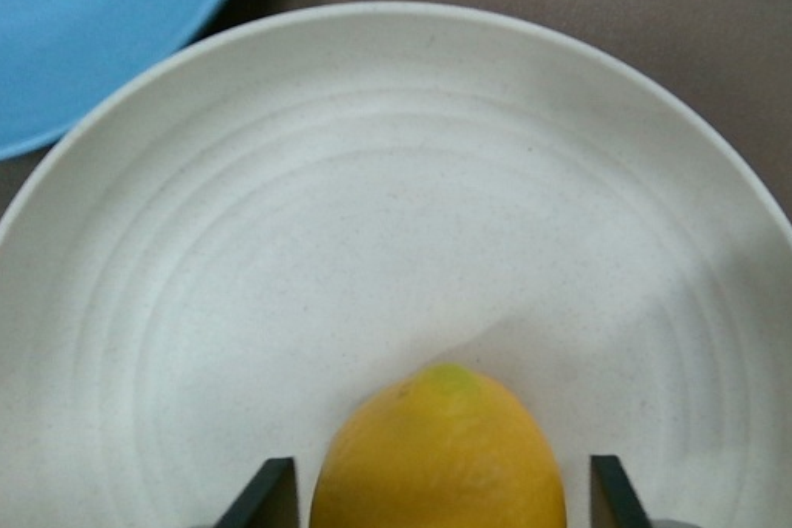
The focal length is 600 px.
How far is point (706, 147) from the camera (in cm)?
13.7
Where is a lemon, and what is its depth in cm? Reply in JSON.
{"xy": [439, 525], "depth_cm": 12.0}
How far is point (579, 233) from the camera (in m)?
0.16
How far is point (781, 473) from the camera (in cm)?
15.4
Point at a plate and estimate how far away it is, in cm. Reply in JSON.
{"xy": [346, 196], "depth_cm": 16.1}
